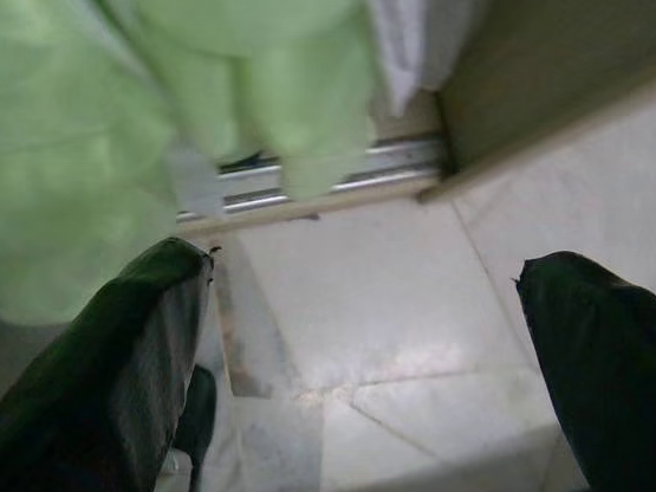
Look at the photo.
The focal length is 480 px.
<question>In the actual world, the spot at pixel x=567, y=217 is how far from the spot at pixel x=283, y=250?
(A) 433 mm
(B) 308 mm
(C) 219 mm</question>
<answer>A</answer>
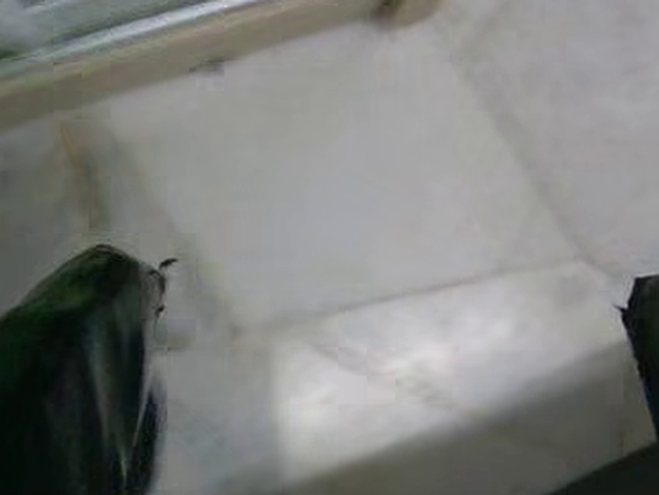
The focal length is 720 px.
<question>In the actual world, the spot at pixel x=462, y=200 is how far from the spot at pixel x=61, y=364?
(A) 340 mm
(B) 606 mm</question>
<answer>B</answer>
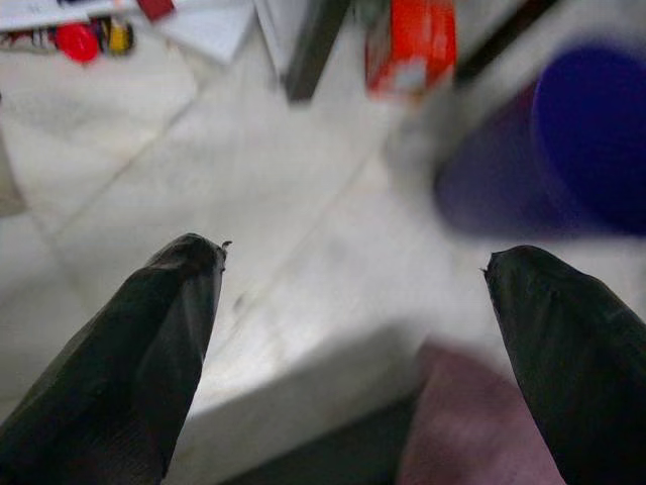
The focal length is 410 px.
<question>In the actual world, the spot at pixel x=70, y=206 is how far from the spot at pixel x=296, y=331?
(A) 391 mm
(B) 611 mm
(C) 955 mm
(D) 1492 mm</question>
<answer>A</answer>
